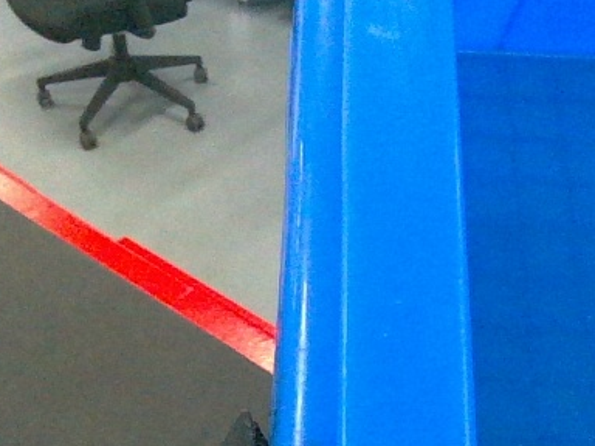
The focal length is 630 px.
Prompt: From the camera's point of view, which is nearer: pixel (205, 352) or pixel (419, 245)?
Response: pixel (419, 245)

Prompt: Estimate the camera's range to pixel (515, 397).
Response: 8.9 inches

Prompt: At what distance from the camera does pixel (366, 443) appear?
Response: 2.6 inches

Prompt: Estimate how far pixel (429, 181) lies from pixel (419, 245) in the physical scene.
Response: 0.3 inches

